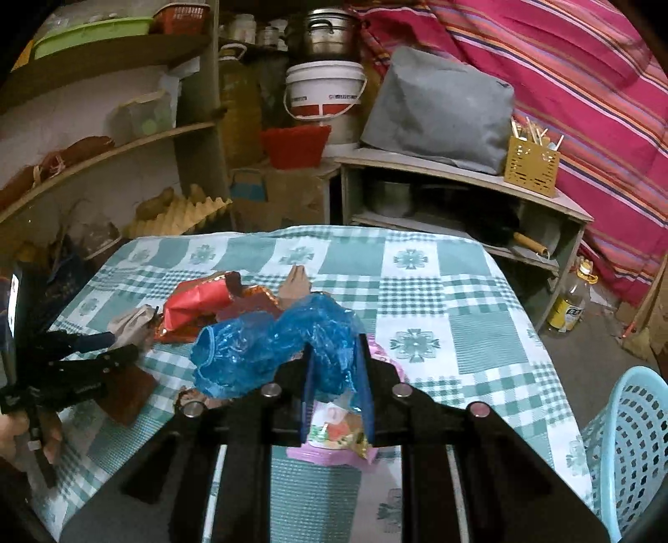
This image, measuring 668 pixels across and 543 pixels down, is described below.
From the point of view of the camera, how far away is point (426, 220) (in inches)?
31.46

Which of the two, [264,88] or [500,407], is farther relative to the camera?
[264,88]

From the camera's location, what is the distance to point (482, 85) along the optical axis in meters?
0.473

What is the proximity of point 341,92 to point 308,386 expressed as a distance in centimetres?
93.1

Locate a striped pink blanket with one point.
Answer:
(563, 84)

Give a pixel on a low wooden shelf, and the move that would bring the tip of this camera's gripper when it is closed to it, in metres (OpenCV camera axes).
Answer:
[459, 176], offset (0.317, -0.287, 0.439)

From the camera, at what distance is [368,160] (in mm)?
653

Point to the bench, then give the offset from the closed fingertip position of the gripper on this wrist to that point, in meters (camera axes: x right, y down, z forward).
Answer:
(479,292), offset (0.180, -0.014, 0.155)

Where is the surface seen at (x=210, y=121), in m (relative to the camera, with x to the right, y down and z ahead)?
(-0.372, -0.457, 0.603)

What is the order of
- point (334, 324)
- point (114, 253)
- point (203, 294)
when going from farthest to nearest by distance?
point (114, 253) → point (203, 294) → point (334, 324)

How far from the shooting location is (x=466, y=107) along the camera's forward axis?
0.528 m

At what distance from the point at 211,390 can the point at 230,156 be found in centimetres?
80.6

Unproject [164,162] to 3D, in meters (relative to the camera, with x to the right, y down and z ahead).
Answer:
(-0.619, -0.406, 0.715)

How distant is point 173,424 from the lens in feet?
0.176

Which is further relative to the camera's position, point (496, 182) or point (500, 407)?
point (496, 182)

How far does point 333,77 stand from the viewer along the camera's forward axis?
685 millimetres

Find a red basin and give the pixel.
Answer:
[294,146]

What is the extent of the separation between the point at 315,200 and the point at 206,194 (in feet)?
1.408

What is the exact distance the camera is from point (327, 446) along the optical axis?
139 millimetres

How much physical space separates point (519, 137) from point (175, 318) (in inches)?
33.68

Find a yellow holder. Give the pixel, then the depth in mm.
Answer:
(530,165), 485 mm

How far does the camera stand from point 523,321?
0.776 feet

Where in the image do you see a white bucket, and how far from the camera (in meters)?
[323, 94], 0.729 meters
